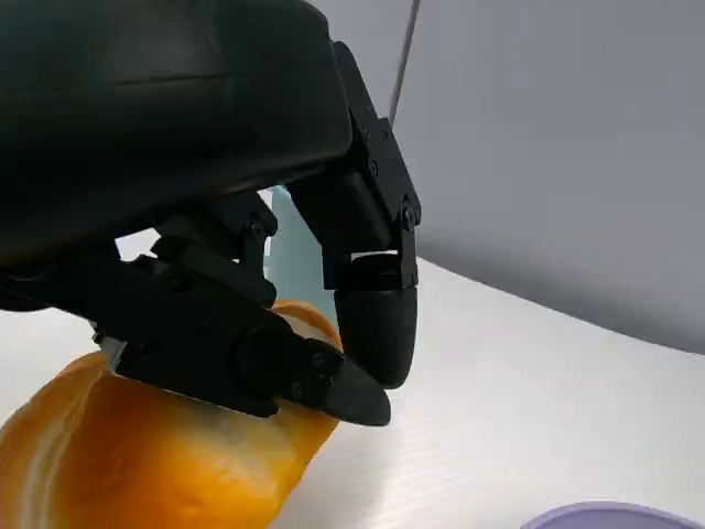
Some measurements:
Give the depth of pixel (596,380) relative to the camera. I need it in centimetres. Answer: Close to 29.3 cm.
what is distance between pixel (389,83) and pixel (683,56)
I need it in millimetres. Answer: Close to 196 mm.
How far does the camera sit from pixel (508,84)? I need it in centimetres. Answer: Roughly 32.2 cm.
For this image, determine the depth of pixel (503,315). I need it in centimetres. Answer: Depth: 33.8 cm.
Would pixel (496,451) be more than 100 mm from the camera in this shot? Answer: Yes.
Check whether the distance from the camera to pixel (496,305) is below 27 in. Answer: Yes.
